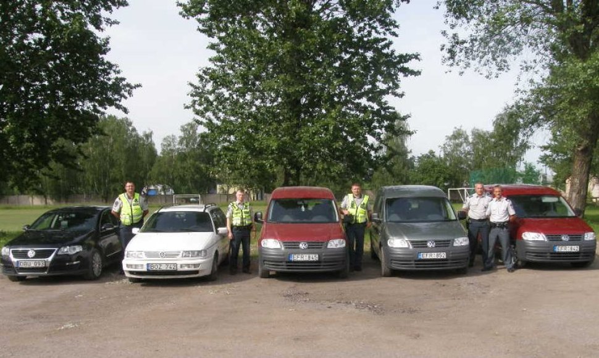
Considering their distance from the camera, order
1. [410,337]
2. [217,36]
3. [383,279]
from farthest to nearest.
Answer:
[217,36]
[383,279]
[410,337]

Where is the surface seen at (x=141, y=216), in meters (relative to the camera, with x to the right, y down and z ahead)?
(-3.52, 0.84, 12.26)

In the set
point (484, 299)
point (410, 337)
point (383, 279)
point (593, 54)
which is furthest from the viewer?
point (593, 54)

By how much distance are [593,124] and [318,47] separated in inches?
450

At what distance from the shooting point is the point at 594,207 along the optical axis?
57.9 meters

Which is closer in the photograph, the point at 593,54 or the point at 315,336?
the point at 315,336

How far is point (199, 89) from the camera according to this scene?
22703 mm

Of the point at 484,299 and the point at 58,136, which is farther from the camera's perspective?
the point at 58,136

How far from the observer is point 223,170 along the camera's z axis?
2245 cm

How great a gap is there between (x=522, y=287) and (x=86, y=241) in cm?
846

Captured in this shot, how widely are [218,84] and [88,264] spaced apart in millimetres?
12319

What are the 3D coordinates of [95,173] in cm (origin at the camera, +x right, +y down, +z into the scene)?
(-2873, -74, 7775)

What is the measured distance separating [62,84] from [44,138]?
210 cm

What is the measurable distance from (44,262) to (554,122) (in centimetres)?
2036

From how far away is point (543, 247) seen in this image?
11352 millimetres

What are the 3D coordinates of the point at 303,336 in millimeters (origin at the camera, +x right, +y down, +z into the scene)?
(48, 1900, 6652)

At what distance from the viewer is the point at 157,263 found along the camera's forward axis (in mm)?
10258

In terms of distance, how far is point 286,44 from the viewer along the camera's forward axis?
1955 cm

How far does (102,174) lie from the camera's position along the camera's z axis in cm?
7806

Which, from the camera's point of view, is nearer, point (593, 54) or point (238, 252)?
point (238, 252)

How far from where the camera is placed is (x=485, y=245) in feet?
39.6

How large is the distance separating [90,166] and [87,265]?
70.8 metres

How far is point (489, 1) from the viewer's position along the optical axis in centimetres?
2262
